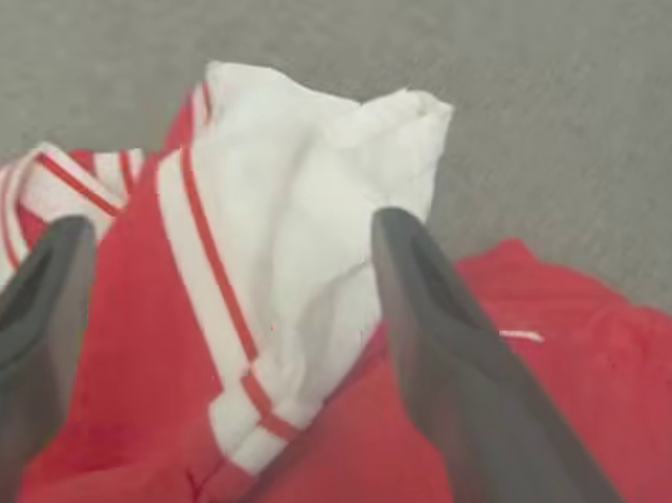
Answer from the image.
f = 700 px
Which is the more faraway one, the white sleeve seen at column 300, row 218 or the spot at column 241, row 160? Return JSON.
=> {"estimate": "spot at column 241, row 160"}
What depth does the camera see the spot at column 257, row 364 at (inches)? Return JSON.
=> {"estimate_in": 6.1}
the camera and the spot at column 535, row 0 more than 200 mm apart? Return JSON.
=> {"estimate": true}
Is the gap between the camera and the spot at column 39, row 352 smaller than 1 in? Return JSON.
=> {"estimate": false}
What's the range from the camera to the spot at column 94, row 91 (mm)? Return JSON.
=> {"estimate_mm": 260}
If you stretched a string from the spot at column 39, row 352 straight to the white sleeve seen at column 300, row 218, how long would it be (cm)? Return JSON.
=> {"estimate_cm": 9.9}
